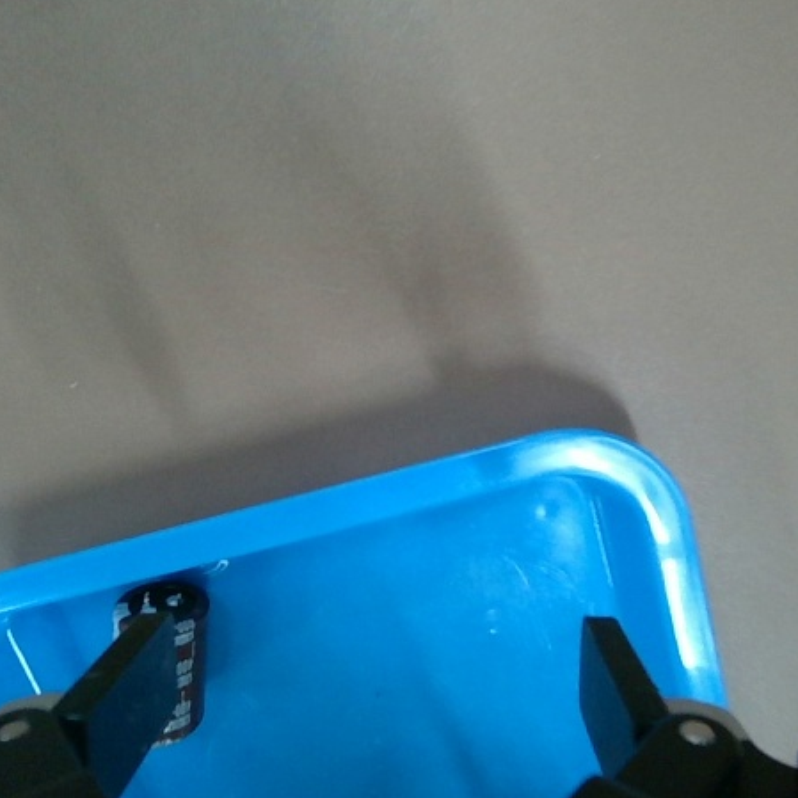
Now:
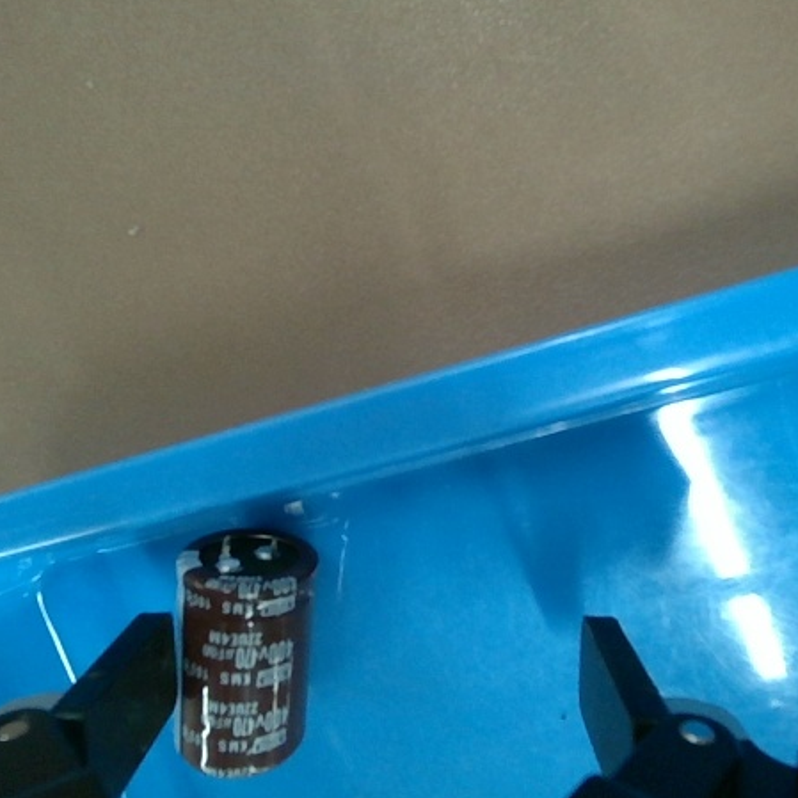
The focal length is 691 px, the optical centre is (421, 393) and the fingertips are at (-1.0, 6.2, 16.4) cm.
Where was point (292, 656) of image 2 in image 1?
[192, 669]
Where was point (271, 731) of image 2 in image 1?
[179, 716]
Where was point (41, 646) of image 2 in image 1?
[12, 664]
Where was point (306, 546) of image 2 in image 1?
[202, 593]
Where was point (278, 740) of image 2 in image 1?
[184, 721]
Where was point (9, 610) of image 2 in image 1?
out of view
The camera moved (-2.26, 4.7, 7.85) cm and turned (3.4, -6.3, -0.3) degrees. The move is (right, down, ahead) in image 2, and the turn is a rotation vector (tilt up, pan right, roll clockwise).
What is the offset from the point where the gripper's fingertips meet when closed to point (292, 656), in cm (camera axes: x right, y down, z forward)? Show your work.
Match in image 1: (192, 669)
Lens distortion: small
With the camera's turn undone = (192, 669) rotated by (-3.4, 6.3, 0.3) degrees = (267, 708)
Disparity in y = 708 - 656 = 52 px
Pixels from centre = 708 - 393 = 315 px
Depth = (focal length · move down - pixels from centre · move ahead) / disparity = (691 · 4.7 - 315 · 7.85) / 52 = (3247.7 - 2472.75) / 52 = 774.95 / 52 = 14.9 cm
Right of the camera = (x - centre x) · depth / focal length = (292 - 421) · 14.9 / 691 = -2.8 cm
Down from the camera = (y - centre y) · depth / focal length = (656 - 393) · 14.9 / 691 = 5.7 cm
Offset = (right, down, depth) - fingertips = (-2.8, 5.7, 14.9) - (-1.0, 6.2, 16.4) = (-1.8, -0.5, -1.5) cm
Is that point where the fingertips would close? yes
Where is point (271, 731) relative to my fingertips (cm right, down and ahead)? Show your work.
Match in image 1: (179, 716)
Lens distortion: small, but the parallax is too slight for a reliable depth
Depth by eye ≈ 14.5 cm
Right of the camera = (x - centre x) · depth / focal length = (271 - 421) · 14.5 / 691 = -3.1 cm
Down from the camera = (y - centre y) · depth / focal length = (731 - 393) · 14.5 / 691 = 7.1 cm
Offset = (right, down, depth) - fingertips = (-3.1, 7.1, 14.5) - (-1.0, 6.2, 16.4) = (-2.1, 0.9, -1.9) cm
Is that point where the fingertips would close? maybe
